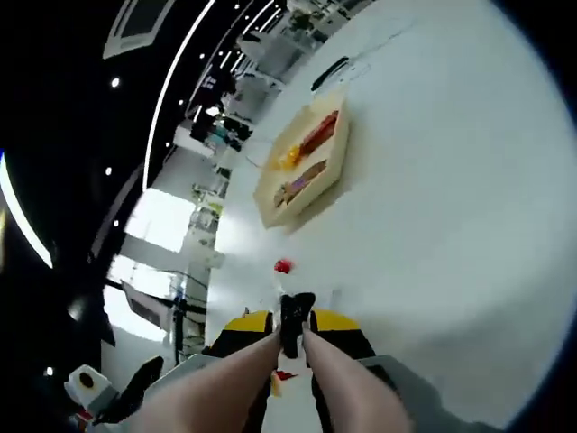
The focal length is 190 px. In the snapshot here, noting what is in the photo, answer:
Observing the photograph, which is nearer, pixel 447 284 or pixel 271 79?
pixel 447 284

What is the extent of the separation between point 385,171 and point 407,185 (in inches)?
1.11

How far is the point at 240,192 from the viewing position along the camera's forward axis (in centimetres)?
60.6

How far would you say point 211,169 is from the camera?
5708 mm

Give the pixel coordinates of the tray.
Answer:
(306,167)

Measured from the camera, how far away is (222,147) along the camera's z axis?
364.2cm

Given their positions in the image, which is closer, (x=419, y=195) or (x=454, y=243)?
(x=454, y=243)

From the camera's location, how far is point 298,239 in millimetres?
226

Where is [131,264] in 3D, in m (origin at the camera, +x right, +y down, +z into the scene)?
(-3.841, 0.982, 3.295)

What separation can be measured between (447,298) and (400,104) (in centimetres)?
18.1

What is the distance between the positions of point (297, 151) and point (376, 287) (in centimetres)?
22.8

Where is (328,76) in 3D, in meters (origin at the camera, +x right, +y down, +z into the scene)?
(0.078, -0.309, 0.307)

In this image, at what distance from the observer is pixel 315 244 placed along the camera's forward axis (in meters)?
0.197

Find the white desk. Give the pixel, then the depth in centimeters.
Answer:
[451,198], 9.0 centimeters

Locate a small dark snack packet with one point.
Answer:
(291, 317)

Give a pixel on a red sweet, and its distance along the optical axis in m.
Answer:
(283,266), 0.221 m

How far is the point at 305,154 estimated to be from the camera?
26.7 centimetres

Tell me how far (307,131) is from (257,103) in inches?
70.83

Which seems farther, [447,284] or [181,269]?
[181,269]

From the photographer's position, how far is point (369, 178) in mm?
161

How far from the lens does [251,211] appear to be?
428mm
